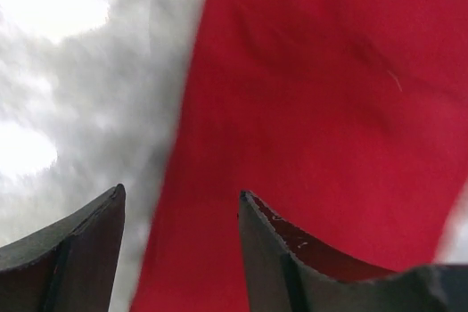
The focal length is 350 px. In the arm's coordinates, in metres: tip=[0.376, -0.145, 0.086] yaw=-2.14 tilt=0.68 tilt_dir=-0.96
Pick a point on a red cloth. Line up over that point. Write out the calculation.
Red cloth: at (333, 94)
Where the gripper would land: (151, 153)
Error right in the picture ≈ 0.123 m
Error up in the picture ≈ 0.036 m
Picture right, in the arm's axes = (cos(yaw), sin(yaw)) = (cos(-2.14), sin(-2.14)) = (-0.539, -0.842)
Picture up, in the arm's axes = (-sin(yaw), cos(yaw)) = (0.842, -0.539)
Move = error right · picture right + error up · picture up = 0.123 · (-0.539, -0.842) + 0.036 · (0.842, -0.539) = (-0.036, -0.123) m
Target = tip + move = (0.376, -0.145) + (-0.036, -0.123) = (0.340, -0.268) m
Length of the move = √((-0.036)² + (-0.123)²) = 0.128 m
Lined up before moving (within 0.02 m)? 0.128 ≥ 0.02, so no
